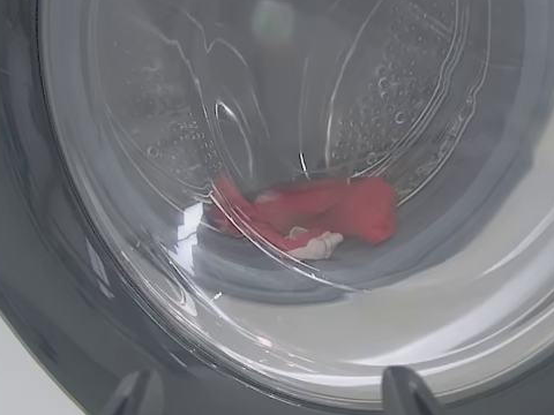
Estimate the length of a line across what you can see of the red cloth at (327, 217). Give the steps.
True span ≈ 14.4 cm
Edge pixels: (208, 218), (395, 217)
Span in pixels = √((395 − 208)² + (218 − 217)²) = 187 px
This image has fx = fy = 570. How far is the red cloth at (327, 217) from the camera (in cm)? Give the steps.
Depth = focal length × true span / span in pixels = 570 × 14.4 / 187 = 43.9 cm
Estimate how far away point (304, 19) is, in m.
0.38
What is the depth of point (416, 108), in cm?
40.3
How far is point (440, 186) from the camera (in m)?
0.41
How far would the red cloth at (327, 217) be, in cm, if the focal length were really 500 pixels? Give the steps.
Depth = focal length × true span / span in pixels = 500 × 14.4 / 187 = 38.5 cm
